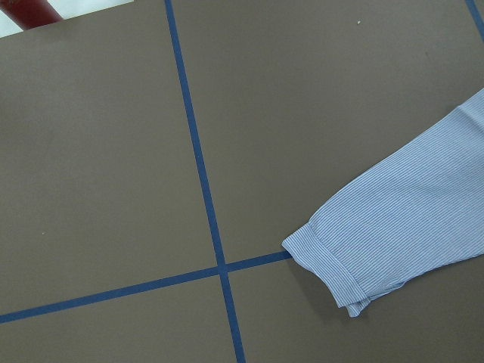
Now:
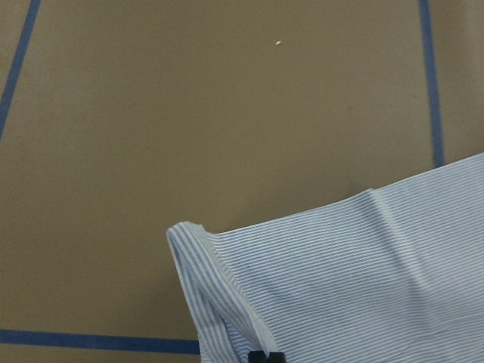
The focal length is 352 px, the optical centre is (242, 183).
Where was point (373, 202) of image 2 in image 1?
[465, 113]
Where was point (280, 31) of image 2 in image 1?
[358, 13]
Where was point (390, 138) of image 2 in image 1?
[460, 66]
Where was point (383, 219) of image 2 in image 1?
[473, 121]
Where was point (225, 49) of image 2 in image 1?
[325, 39]
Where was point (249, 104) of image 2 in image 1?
[356, 73]
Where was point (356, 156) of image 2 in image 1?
[440, 86]
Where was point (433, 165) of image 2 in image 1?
out of view
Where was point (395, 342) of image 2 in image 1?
out of view
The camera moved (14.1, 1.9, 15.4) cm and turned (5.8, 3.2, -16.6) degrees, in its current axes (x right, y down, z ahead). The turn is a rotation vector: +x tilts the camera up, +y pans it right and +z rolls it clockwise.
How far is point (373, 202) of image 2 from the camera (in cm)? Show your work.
Same point in image 1: (465, 113)
Lens distortion: small
With the camera's turn undone = (465, 113) rotated by (-5.8, -3.2, 16.6) degrees = (443, 212)
Shift in x = 443 - 373 = 70 px
Pixels from centre = 443 - 242 = 201 px
Depth = (focal length · move right - pixels from centre · move ahead) / shift = (352 · 14.1 - 201 · 15.4) / 70 = (4963.2 - 3095.4) / 70 = 1867.8 / 70 = 26.7 cm
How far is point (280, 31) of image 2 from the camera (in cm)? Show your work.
Same point in image 1: (358, 13)
Lens distortion: small
With the camera's turn undone = (358, 13) rotated by (-5.8, -3.2, 16.6) degrees = (369, 92)
Shift in x = 369 - 280 = 89 px
Pixels from centre = 369 - 242 = 127 px
Depth = (focal length · move right - pixels from centre · move ahead) / shift = (352 · 14.1 - 127 · 15.4) / 89 = (4963.2 - 1955.8) / 89 = 3007.4 / 89 = 33.8 cm
